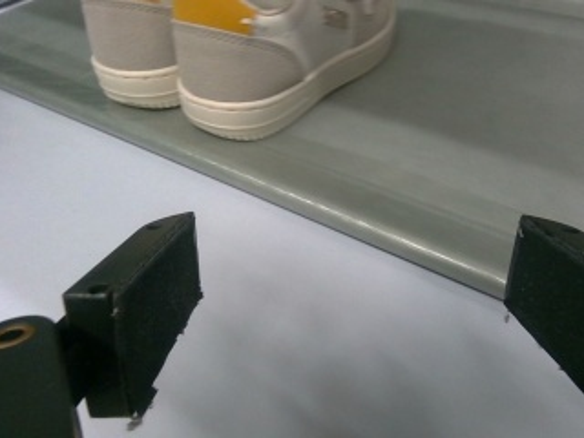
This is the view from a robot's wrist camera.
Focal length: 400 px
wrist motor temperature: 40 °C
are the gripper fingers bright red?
no, they're black
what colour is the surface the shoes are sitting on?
It's a greenish grey.
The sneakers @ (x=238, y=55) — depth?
16.9 cm.
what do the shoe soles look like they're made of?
The soles look like rubber.
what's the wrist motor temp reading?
40 °C
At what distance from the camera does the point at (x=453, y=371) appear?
12.1 cm.
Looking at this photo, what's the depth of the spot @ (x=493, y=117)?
20.0 cm.
